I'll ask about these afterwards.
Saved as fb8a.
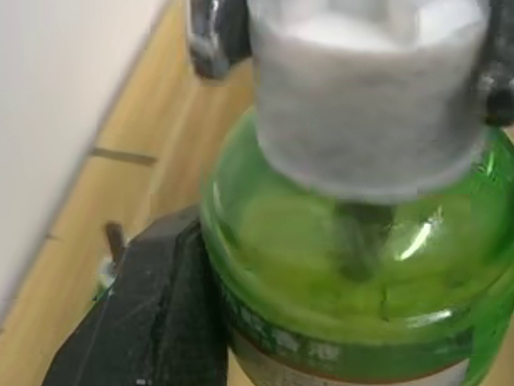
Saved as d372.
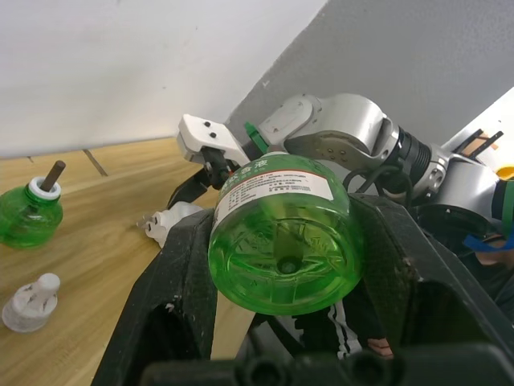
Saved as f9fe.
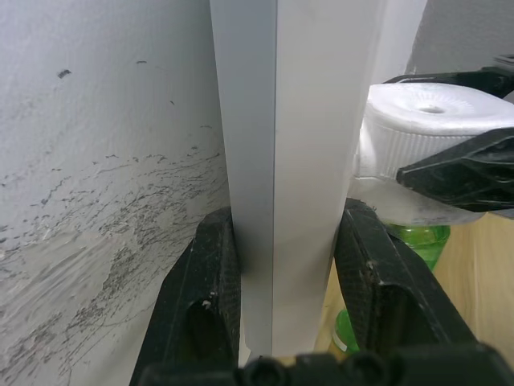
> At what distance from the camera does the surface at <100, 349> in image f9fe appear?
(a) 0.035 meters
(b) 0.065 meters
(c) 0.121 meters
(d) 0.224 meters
c
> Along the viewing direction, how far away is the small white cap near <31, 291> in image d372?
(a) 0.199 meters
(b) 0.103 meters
a
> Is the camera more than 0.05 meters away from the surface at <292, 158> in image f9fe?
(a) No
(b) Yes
b
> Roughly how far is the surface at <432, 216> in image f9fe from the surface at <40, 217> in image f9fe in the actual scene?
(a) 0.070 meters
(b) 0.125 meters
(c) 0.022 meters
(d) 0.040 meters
b
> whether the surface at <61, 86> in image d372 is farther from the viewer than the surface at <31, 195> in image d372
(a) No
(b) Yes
b
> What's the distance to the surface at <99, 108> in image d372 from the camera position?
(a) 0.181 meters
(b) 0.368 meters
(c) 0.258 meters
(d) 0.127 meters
b
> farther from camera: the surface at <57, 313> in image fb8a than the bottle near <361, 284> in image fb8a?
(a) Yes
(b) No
a
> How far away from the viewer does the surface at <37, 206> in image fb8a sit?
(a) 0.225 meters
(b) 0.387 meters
b
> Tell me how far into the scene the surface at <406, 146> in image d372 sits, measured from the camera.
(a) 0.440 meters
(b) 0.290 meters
b
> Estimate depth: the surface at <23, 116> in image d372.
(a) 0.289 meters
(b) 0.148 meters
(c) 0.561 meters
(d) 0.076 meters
a
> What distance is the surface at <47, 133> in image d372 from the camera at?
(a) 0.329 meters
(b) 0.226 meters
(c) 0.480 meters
a
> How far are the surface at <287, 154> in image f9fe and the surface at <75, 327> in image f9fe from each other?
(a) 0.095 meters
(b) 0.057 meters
a
